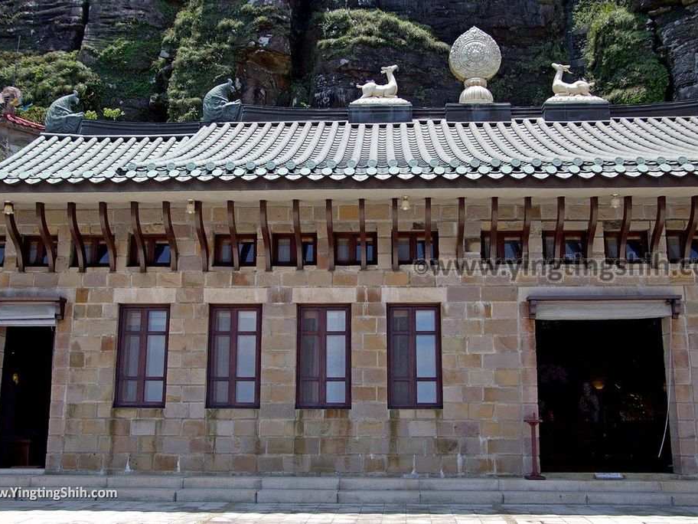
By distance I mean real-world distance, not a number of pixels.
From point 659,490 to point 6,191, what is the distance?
990 centimetres

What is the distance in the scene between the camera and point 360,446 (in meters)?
10.6

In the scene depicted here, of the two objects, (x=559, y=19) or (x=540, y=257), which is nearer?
(x=540, y=257)

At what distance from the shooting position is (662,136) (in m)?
12.8

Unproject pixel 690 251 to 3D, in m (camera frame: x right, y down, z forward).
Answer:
(5.31, -0.16, 11.11)

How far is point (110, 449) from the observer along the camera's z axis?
10.8 metres

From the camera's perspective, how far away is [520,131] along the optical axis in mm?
13627

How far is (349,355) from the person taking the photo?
433 inches

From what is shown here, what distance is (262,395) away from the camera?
10.8 metres

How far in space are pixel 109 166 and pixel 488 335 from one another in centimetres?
644

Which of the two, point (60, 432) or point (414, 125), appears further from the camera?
point (414, 125)

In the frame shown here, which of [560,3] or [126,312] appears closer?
[126,312]

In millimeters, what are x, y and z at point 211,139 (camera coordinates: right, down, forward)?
(-2555, -2270, 13252)

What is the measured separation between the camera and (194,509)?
8.89m

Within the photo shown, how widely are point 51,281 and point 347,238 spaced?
15.7ft

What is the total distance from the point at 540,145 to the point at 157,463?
26.4 ft

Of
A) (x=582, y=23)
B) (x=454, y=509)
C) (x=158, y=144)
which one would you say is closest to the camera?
(x=454, y=509)

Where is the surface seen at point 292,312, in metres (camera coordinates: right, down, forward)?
(-0.87, 0.78, 11.07)

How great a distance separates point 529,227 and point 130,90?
104ft

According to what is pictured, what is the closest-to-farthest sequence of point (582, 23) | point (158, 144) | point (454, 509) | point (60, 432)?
point (454, 509) → point (60, 432) → point (158, 144) → point (582, 23)

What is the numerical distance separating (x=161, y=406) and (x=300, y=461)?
2.31m

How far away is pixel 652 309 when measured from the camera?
10767 mm

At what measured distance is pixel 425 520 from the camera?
8177 millimetres
